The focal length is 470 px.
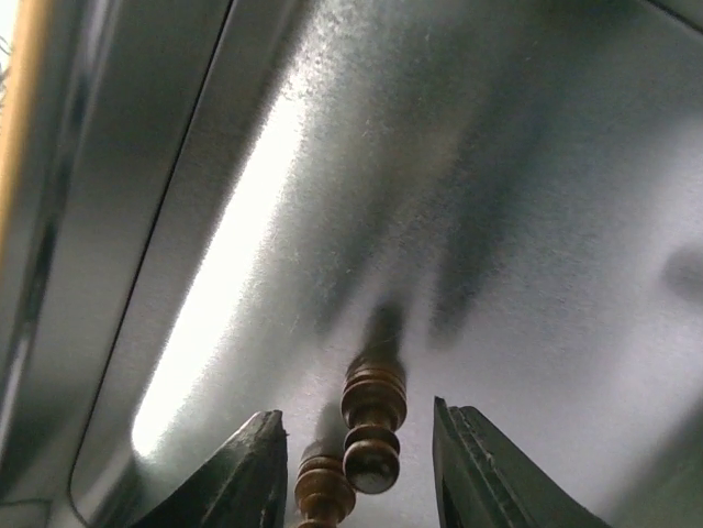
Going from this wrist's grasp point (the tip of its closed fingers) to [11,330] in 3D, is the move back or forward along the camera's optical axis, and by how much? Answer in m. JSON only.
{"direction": "back", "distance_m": 0.038}

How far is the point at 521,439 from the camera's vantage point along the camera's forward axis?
0.117 metres

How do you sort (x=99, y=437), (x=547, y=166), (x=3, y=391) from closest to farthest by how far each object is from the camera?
(x=3, y=391), (x=547, y=166), (x=99, y=437)

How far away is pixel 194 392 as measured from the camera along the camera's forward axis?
118 mm

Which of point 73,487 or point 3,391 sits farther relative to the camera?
point 73,487

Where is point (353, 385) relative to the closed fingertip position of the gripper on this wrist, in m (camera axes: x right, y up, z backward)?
(-0.003, 0.007, -0.014)

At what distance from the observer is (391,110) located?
3.60 inches

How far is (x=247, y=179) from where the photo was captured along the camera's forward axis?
0.098 m

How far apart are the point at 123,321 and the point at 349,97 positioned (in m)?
0.073

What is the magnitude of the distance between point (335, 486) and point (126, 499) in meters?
0.062

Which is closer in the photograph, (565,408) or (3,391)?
(3,391)

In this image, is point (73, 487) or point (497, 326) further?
point (73, 487)

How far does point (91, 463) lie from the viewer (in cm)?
12.8

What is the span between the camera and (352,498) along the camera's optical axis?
11.8 cm

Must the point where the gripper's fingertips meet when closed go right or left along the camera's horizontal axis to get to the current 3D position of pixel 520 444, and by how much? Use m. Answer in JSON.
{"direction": "right", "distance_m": 0.039}

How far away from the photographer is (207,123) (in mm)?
94

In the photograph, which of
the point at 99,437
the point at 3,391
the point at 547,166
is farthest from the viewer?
the point at 99,437

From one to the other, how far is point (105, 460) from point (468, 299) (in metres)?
0.105

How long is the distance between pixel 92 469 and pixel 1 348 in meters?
0.090

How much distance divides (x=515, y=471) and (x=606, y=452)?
7.0 cm

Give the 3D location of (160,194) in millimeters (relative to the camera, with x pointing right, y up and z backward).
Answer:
(-40, 15, -99)

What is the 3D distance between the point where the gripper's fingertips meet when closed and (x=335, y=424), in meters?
0.026

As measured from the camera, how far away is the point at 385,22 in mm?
86

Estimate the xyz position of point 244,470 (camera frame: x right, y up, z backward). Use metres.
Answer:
(-0.015, -0.030, -0.068)

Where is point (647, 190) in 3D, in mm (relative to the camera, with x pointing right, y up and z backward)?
(60, 15, -94)

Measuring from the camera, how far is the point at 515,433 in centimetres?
11.7

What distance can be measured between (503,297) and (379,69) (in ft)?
0.180
